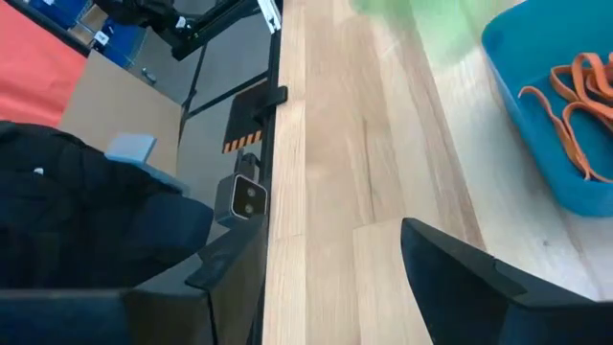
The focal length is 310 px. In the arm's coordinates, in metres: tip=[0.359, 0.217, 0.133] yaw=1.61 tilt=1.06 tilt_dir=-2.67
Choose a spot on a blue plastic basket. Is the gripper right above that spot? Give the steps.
Blue plastic basket: at (546, 30)
Spot straight below the gripper: (450, 292)
Gap right in the image ≈ 0.105 m
Gap up in the image ≈ 0.146 m
Image right, in the arm's axes = (cos(yaw), sin(yaw)) = (cos(1.61), sin(1.61)) = (-0.039, 0.999)
Image up, in the arm's axes = (-sin(yaw), cos(yaw)) = (-0.999, -0.039)
Move = gap right × image right + gap up × image up = 0.105 × (-0.039, 0.999) + 0.146 × (-0.999, -0.039) = (-0.150, 0.099) m
Target = tip + move = (0.359, 0.217) + (-0.150, 0.099) = (0.209, 0.316) m
Length of the move = √((-0.150)² + 0.099²) = 0.180 m
Lined up (within 0.02 m)? 0.180 ≥ 0.02, so no
